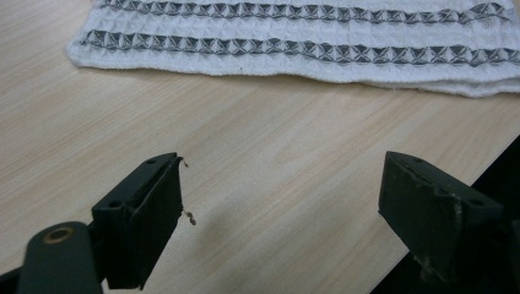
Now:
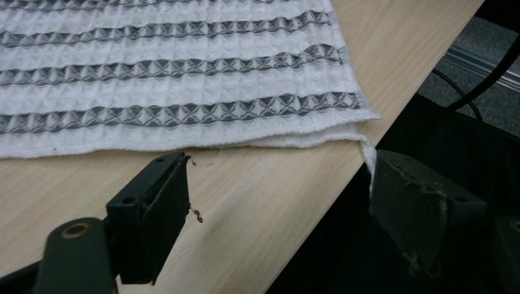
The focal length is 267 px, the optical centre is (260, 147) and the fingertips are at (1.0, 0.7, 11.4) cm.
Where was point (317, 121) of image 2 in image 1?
[491, 72]
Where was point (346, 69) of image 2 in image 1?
[515, 29]
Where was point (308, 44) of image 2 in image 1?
[473, 4]
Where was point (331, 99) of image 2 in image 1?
[505, 54]
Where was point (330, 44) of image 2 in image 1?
[500, 4]
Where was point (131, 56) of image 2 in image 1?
[297, 1]
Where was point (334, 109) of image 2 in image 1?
[510, 63]
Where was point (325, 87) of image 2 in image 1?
[496, 43]
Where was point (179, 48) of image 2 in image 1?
out of view
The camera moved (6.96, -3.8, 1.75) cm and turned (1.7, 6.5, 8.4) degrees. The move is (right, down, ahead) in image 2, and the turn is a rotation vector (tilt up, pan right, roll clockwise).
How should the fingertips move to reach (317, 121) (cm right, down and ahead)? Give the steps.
Match in image 1: (491, 72)
Lens distortion: small
Without the rotation = (491, 72) rotated by (-1.7, -6.5, -8.4) degrees = (430, 58)
Disparity in x = 430 - 317 = 113 px
Pixels from centre = 430 - 260 = 170 px
Depth = (focal length * move right - pixels from centre * move ahead) / disparity = (267 * 6.96 - 170 * 1.75) / 113 = (1858.32 - 297.5) / 113 = 1560.82 / 113 = 13.8 cm
Right of the camera = (x - centre x) * depth / focal length = (317 - 260) * 13.8 / 267 = 2.9 cm
Down from the camera = (y - centre y) * depth / focal length = (121 - 147) * 13.8 / 267 = -1.3 cm
Offset = (right, down, depth) - fingertips = (2.9, -1.3, 13.8) - (1.0, 0.7, 11.4) = (1.9, -2.0, 2.4) cm
Between the fingers? no
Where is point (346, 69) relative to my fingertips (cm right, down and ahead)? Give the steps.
Match in image 1: (515, 29)
Lens distortion: small
Without the rotation = (515, 29) rotated by (-1.7, -6.5, -8.4) degrees = (443, 18)
Disparity in x = 443 - 346 = 97 px
Pixels from centre = 443 - 260 = 183 px
Depth = (focal length * move right - pixels from centre * move ahead) / disparity = (267 * 6.96 - 183 * 1.75) / 97 = (1858.32 - 320.25) / 97 = 1538.07 / 97 = 15.9 cm
Right of the camera = (x - centre x) * depth / focal length = (346 - 260) * 15.9 / 267 = 5.1 cm
Down from the camera = (y - centre y) * depth / focal length = (69 - 147) * 15.9 / 267 = -4.6 cm
Offset = (right, down, depth) - fingertips = (5.1, -4.6, 15.9) - (1.0, 0.7, 11.4) = (4.1, -5.3, 4.5) cm
Between the fingers? no
